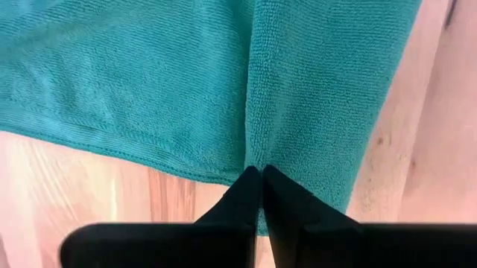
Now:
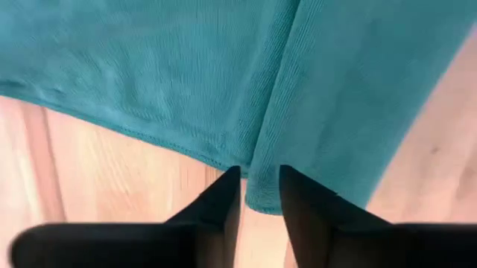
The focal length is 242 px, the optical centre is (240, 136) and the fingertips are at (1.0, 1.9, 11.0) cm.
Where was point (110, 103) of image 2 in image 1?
[50, 114]
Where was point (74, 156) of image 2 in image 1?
[7, 172]
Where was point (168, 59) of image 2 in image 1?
[105, 63]
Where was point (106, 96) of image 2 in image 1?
[45, 107]
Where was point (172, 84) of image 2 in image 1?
[112, 89]
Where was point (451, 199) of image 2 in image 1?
[401, 194]
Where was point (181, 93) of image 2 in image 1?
[123, 98]
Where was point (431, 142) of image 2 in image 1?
[376, 133]
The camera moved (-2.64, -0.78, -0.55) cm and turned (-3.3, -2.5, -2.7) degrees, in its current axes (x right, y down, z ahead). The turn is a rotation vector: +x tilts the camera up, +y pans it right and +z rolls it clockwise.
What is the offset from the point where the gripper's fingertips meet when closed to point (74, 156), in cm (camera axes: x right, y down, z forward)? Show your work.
Same point in image 1: (7, 172)
Lens distortion: small
Corrected for the turn = (7, 172) rotated by (3.3, 2.5, 2.7) degrees = (27, 146)
Shift in x = 27 - 74 = -47 px
Pixels from centre = 27 - 240 = -213 px
Depth = (focal length * move right - pixels from centre * move ahead) / shift = (242 * (-2.64) - (-213) * (-0.55)) / (-47) = (-638.88 - 117.15) / (-47) = -756.03 / (-47) = 16.1 cm
Right of the camera = (x - centre x) * depth / focal length = (74 - 240) * 16.1 / 242 = -11.0 cm
Down from the camera = (y - centre y) * depth / focal length = (156 - 136) * 16.1 / 242 = 1.3 cm
Offset = (right, down, depth) - fingertips = (-11.0, 1.3, 16.1) - (1.0, 1.9, 11.0) = (-12.0, -0.6, 5.1) cm
Between the fingers? no
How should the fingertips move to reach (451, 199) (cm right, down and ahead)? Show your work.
Same point in image 1: (401, 194)
Lens distortion: small
Corrected for the turn = (401, 194) rotated by (3.3, 2.5, 2.7) degrees = (412, 189)
Shift in x = 412 - 451 = -39 px
Pixels from centre = 412 - 240 = 172 px
Depth = (focal length * move right - pixels from centre * move ahead) / shift = (242 * (-2.64) - 172 * (-0.55)) / (-39) = (-638.88 - (-94.6)) / (-39) = -544.28 / (-39) = 14.0 cm
Right of the camera: about 12.4 cm
Down from the camera: about 3.7 cm
Offset = (right, down, depth) - fingertips = (12.4, 3.7, 14.0) - (1.0, 1.9, 11.0) = (11.4, 1.8, 3.0) cm
Between the fingers? no
